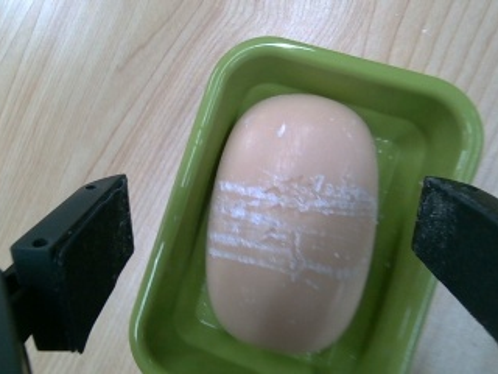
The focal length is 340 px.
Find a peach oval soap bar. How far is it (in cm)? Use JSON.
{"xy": [293, 223], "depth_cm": 11.3}
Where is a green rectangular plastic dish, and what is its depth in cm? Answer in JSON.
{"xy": [445, 133], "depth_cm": 11.8}
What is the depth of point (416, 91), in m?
0.115
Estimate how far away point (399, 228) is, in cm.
13.3
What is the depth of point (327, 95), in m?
0.139
